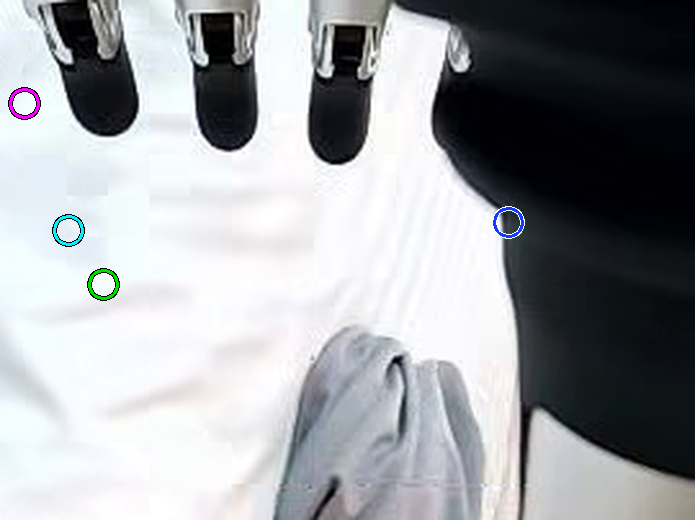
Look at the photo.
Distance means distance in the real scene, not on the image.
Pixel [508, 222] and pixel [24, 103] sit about 260 millimetres from each other.
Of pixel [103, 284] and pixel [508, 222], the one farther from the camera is pixel [103, 284].
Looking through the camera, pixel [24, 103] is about 284 millimetres away.
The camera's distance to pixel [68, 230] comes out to 263 millimetres.
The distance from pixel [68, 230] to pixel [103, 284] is 23 millimetres.
